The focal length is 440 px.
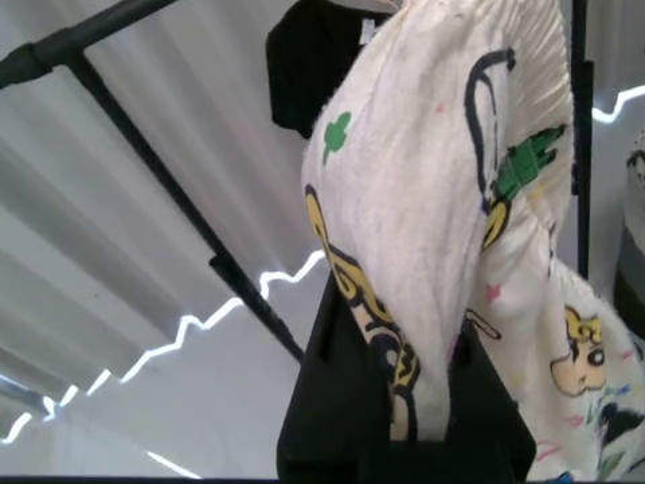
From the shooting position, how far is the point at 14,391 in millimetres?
1518

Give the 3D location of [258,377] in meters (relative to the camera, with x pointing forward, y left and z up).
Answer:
(1.469, 0.210, -0.453)

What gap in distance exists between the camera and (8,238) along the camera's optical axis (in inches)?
44.81

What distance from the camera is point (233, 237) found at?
4.749 feet

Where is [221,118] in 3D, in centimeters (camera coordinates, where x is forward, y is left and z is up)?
(114.6, 26.0, 31.8)

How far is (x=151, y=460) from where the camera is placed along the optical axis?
1399 millimetres

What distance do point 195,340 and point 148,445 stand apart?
0.37m

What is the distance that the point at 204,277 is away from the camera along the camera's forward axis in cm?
148.5

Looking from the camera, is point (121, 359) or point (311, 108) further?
point (121, 359)

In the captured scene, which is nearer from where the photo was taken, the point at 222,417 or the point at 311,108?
the point at 311,108

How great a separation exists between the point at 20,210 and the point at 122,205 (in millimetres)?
230

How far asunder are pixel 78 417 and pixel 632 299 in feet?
5.95

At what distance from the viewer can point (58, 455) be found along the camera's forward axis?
1.53m

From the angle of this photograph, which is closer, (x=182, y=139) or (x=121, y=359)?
(x=182, y=139)

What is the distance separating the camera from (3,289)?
123.0 centimetres

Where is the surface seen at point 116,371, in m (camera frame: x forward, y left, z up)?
(1.631, 0.756, -0.479)

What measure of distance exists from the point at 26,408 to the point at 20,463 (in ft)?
0.62

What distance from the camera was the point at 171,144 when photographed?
3.776 ft

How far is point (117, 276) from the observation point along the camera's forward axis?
1.35m

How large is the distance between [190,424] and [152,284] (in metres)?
0.47

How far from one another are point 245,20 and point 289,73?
35.4 cm

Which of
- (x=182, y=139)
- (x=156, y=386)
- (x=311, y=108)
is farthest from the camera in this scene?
(x=156, y=386)

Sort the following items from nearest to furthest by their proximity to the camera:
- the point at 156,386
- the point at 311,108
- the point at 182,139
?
the point at 311,108 < the point at 182,139 < the point at 156,386
